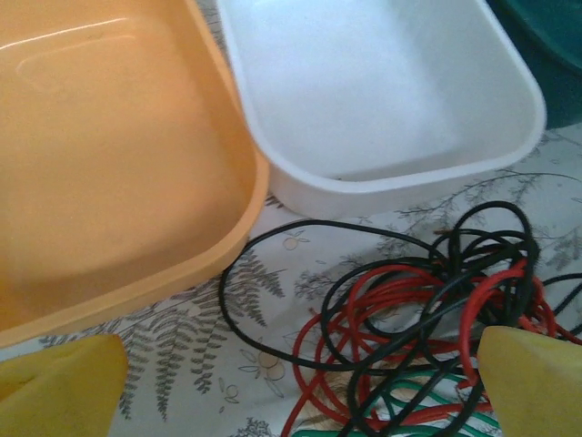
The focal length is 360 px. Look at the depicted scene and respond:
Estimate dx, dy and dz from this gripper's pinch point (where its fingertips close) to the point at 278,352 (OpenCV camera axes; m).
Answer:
(-0.010, 0.037, 0.094)

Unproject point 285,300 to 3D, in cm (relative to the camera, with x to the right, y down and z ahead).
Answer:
(-0.5, 4.7, 20.4)

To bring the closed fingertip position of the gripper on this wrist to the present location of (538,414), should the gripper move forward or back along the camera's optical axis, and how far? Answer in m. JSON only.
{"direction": "back", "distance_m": 0.022}

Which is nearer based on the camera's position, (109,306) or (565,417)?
(565,417)

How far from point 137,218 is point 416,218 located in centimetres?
17.5

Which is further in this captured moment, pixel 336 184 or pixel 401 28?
pixel 401 28

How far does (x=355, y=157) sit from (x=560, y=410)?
0.19m

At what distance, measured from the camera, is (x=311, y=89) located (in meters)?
0.26

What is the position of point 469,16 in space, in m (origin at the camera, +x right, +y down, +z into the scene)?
(0.107, -0.124, 0.214)

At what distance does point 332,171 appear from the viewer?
0.769 feet

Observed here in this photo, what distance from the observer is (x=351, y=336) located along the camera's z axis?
0.609 feet

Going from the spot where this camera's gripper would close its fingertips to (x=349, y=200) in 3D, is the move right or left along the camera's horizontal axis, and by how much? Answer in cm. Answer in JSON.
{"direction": "right", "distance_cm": 2.7}

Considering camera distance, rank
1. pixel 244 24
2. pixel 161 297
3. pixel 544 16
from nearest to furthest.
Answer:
pixel 161 297 → pixel 244 24 → pixel 544 16

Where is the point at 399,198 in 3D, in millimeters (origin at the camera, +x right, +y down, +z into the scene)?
(61, -12, 204)

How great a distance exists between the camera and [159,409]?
0.18 m

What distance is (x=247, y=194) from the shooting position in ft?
0.72

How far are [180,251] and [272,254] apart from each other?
54mm

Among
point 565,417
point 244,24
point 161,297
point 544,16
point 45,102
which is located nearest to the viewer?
point 565,417

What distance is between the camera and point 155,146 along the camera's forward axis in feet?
0.76

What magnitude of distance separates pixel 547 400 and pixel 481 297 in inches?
2.74

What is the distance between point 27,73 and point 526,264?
32.8 cm

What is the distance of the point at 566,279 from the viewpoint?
0.721 feet

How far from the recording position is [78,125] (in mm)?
235

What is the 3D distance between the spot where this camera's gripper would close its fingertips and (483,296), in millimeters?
83

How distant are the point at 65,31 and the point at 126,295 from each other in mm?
236

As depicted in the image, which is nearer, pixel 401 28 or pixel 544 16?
pixel 401 28

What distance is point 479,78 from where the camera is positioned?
0.21 metres
